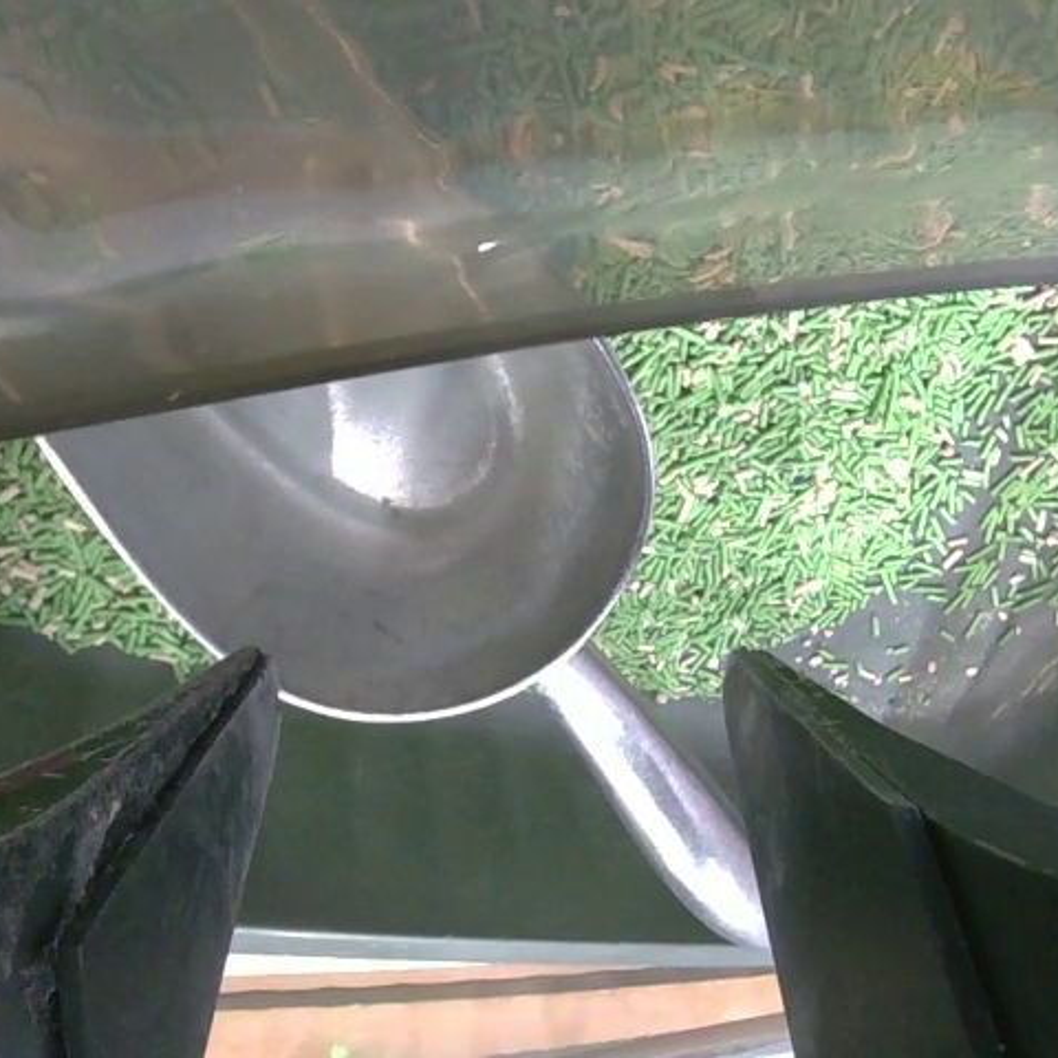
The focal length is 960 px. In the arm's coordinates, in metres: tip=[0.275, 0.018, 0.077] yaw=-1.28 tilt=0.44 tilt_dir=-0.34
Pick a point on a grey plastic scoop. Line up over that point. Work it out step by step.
Grey plastic scoop: at (378, 527)
Where the gripper would land: (458, 553)
Error right in the image ≈ -0.013 m
Error up in the image ≈ 0.000 m
Image right, in the arm's axes = (cos(yaw), sin(yaw)) = (cos(-1.28), sin(-1.28)) = (0.287, -0.958)
Image up, in the arm's axes = (-sin(yaw), cos(yaw)) = (0.958, 0.287)
Move = error right × image right + error up × image up = -0.013 × (0.287, -0.958) + 0.000 × (0.958, 0.287) = (-0.004, 0.012) m
New position = tip + move = (0.275, 0.018) + (-0.004, 0.012) = (0.271, 0.030) m
Distance to move = √((-0.004)² + 0.012²) = 0.013 m
Lined up already (within 0.02 m)? 0.013 < 0.02, so yes
